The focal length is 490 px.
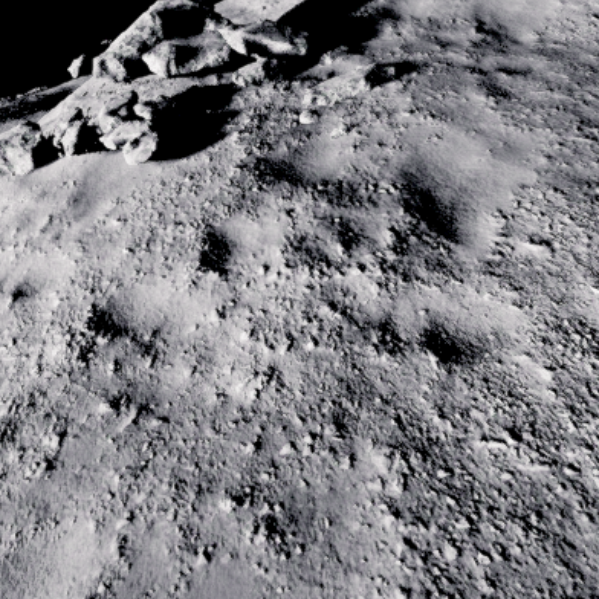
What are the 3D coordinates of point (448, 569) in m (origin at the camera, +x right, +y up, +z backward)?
(0.69, -1.23, -2.22)

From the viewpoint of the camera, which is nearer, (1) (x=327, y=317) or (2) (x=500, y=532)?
(2) (x=500, y=532)

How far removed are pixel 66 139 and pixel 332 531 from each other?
6.05 meters

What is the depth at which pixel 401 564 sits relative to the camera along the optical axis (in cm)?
230

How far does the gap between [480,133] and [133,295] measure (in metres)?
3.57

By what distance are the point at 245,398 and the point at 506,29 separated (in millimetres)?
6284

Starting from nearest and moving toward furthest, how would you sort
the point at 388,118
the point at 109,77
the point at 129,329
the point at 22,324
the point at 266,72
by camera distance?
1. the point at 129,329
2. the point at 22,324
3. the point at 388,118
4. the point at 266,72
5. the point at 109,77

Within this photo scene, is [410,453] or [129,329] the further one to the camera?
[129,329]

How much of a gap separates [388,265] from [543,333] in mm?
1272

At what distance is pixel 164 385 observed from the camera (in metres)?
3.67

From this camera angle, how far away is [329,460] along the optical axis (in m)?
2.83

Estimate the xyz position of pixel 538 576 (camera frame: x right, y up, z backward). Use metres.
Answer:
(1.06, -1.22, -2.08)

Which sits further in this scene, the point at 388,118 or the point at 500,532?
the point at 388,118

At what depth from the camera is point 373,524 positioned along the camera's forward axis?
2476 mm

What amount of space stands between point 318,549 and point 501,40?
667 cm

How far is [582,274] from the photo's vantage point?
3090 millimetres

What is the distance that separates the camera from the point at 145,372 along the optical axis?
3.82 m

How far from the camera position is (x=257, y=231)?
179 inches

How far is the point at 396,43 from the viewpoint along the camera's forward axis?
6793mm

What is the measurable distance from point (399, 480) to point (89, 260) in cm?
379

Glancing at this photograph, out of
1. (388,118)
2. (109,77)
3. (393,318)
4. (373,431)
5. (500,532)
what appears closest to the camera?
(500,532)

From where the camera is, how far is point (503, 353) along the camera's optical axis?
9.57 feet

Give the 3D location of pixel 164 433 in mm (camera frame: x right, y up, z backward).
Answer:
(-838, -849, -3334)
